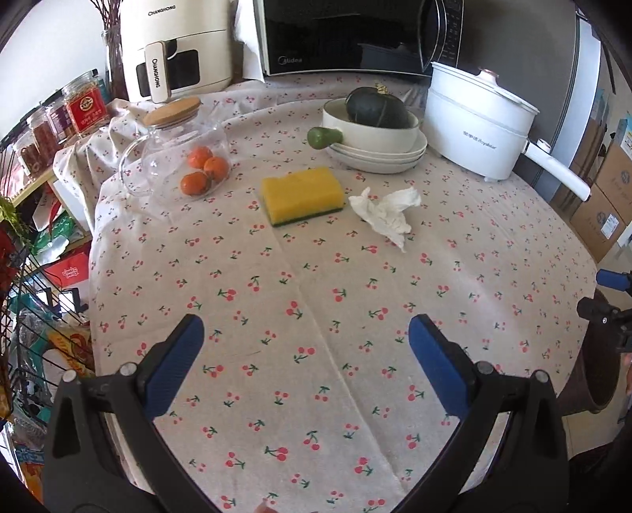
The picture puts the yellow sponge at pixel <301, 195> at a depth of 10.4 in.
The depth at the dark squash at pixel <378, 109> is 11.4 in.
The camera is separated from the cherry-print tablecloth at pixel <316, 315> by 8.2 in.
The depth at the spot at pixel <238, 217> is 11.2 in.
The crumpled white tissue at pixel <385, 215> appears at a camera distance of 10.1 in.
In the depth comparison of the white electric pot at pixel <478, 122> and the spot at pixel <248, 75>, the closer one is the white electric pot at pixel <478, 122>.
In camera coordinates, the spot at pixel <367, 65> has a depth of 14.0 in.
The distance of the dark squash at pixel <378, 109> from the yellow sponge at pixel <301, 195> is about 6.8 in.
